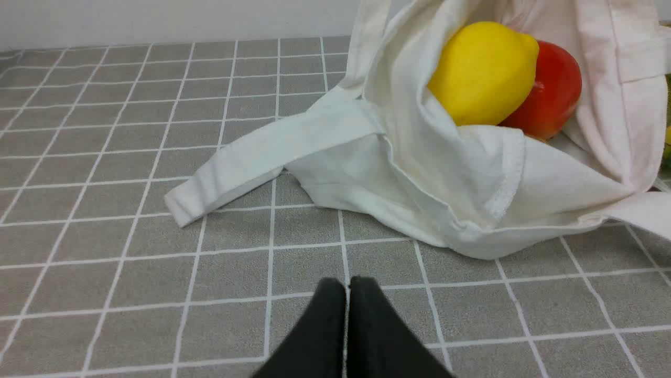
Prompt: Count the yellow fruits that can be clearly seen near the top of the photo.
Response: One

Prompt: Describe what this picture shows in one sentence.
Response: A white cloth bag holding a yellow fruit and a round red item lies on a grey surface with a grid of white lines, with a dark gripper at the bottom edge.

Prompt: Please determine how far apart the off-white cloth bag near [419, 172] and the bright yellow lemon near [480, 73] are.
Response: 71 mm

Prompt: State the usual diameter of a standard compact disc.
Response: About 12 centimetres

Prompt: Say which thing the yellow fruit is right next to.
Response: The yellow fruit is next to a round red item.

